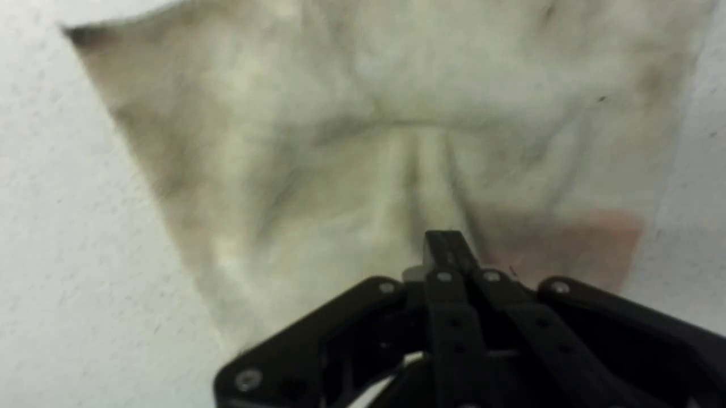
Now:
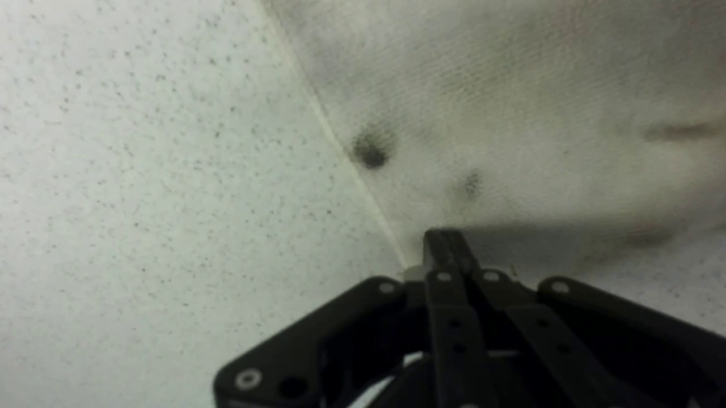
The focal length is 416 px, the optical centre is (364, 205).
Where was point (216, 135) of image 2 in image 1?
[154, 331]
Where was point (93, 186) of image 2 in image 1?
[59, 349]
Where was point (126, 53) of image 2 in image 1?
[109, 284]
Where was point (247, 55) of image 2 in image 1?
[181, 296]
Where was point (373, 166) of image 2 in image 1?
hidden
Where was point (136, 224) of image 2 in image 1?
[82, 376]
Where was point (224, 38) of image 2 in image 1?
[170, 287]
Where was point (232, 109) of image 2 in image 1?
[167, 320]
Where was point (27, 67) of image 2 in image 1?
[42, 281]
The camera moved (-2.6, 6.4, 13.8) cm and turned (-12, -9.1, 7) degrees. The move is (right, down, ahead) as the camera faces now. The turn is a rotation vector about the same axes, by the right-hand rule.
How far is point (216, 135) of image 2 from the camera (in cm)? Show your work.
In image 1: (154, 331)
Lens distortion: small
Without the rotation = (154, 331) rotated by (12, 9.1, -7) degrees = (248, 254)
Shift in y = 254 − 135 = 119 px
Pixels from centre = 254 − 205 = 49 px
Depth = (focal length × move down − pixels from centre × move ahead) ÷ shift = (416 × 6.4 − 49 × 13.8) ÷ 119 = (2662.4 − 676.2) ÷ 119 = 1986.2 ÷ 119 = 16.7 cm
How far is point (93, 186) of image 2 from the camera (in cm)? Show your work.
In image 1: (59, 349)
Lens distortion: small
Without the rotation = (59, 349) rotated by (12, 9.1, -7) degrees = (175, 275)
Shift in y = 275 − 186 = 89 px
Pixels from centre = 275 − 205 = 70 px
Depth = (focal length × move down − pixels from centre × move ahead) ÷ shift = (416 × 6.4 − 70 × 13.8) ÷ 89 = (2662.4 − 966) ÷ 89 = 1696.4 ÷ 89 = 19.1 cm
